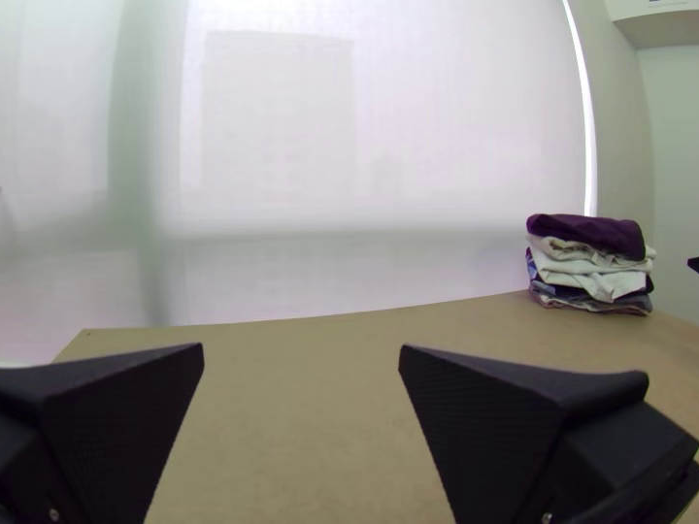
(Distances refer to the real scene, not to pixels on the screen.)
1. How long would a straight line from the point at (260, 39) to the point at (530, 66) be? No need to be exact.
~79 cm.
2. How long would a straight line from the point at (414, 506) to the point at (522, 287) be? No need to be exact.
~84 cm.
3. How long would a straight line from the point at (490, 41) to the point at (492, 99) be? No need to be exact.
~18 cm.
